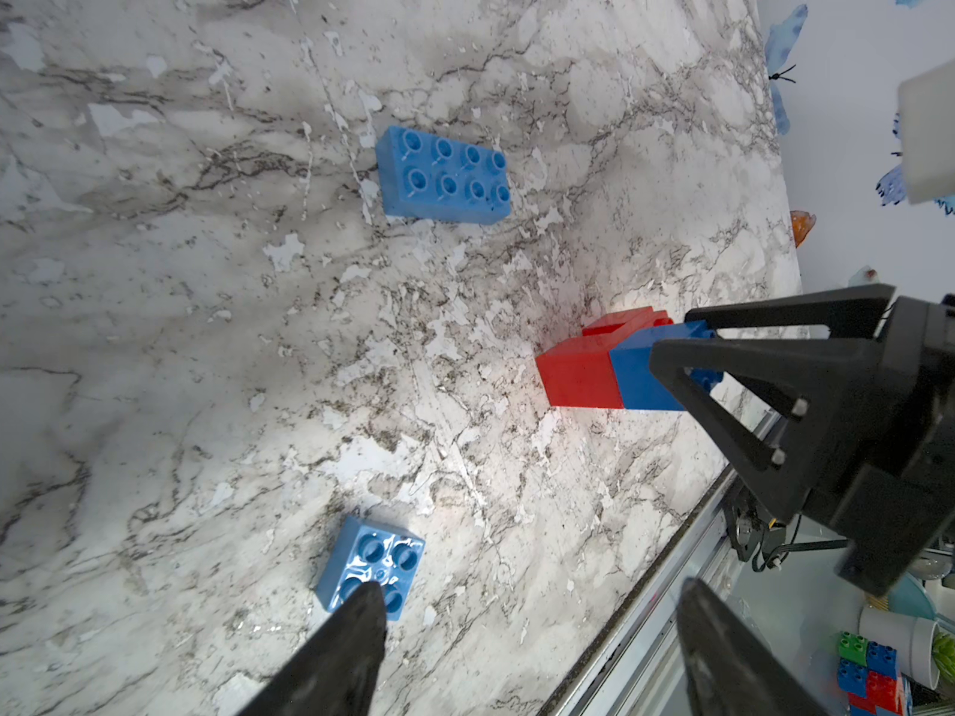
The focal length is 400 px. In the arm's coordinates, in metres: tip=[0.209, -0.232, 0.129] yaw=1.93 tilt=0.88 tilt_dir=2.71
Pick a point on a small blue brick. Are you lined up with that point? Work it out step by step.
Small blue brick: pixel (374, 562)
Where the gripper would land if it went straight down: (357, 507)
Error right in the image ≈ -0.001 m
Error up in the image ≈ -0.017 m
Image right, in the arm's axes = (cos(yaw), sin(yaw)) = (cos(1.93), sin(1.93)) = (-0.352, 0.936)
Image up, in the arm's axes = (-sin(yaw), cos(yaw)) = (-0.936, -0.352)
Move = error right * image right + error up * image up = -0.001 * (-0.352, 0.936) + (-0.017) * (-0.936, -0.352) = (0.016, 0.005) m
Target = tip + move = (0.209, -0.232) + (0.016, 0.005) = (0.225, -0.227) m
Length of the move = sqrt(0.016^2 + 0.005^2) = 0.017 m
Lined up (within 0.02 m)? 0.017 < 0.02, so yes
